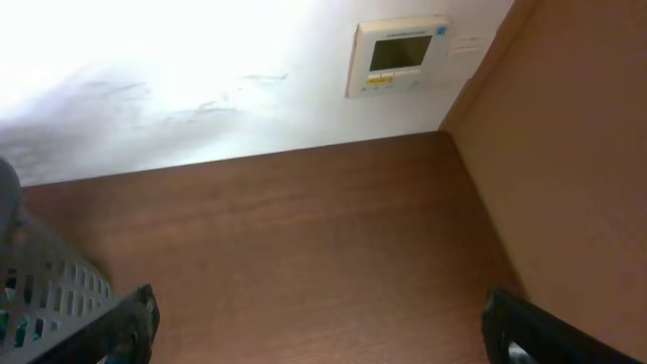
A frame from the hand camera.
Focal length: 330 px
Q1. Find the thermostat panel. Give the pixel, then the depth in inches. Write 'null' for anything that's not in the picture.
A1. (396, 53), 18 inches

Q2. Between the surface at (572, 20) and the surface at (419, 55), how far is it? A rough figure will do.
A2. About 7 inches.

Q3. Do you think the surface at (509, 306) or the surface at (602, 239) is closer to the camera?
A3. Going with the surface at (509, 306).

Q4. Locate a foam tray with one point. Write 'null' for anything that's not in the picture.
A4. null

